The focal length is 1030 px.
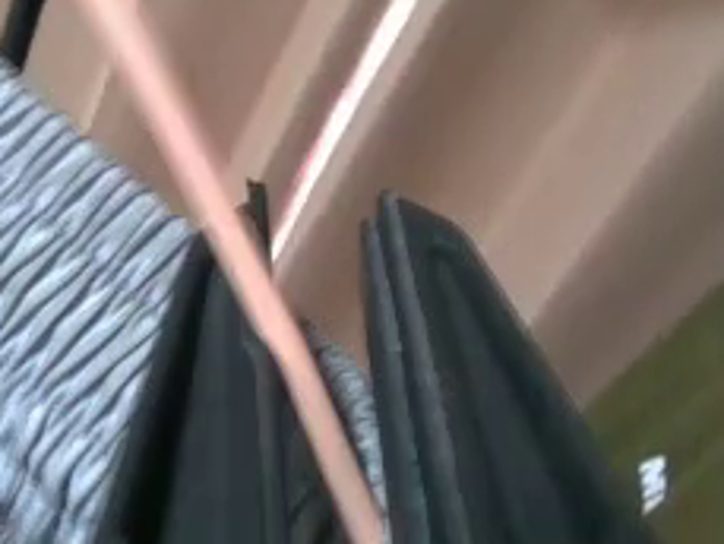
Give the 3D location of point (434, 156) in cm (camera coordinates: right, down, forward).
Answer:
(4.1, -6.9, 62.0)

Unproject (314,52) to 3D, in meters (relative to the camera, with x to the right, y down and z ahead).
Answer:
(-0.031, -0.135, 0.628)

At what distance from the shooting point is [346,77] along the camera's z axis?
624 mm

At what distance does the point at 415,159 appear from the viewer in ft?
2.056

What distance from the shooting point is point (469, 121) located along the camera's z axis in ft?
1.994

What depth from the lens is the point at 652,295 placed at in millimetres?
591

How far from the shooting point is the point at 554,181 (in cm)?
59.7

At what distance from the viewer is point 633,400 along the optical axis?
55.0cm

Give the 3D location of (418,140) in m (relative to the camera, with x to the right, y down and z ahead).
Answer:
(0.032, -0.079, 0.621)

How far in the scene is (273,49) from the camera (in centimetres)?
64.2

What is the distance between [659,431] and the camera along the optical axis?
0.504 meters

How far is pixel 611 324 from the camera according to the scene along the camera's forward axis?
2.014 ft
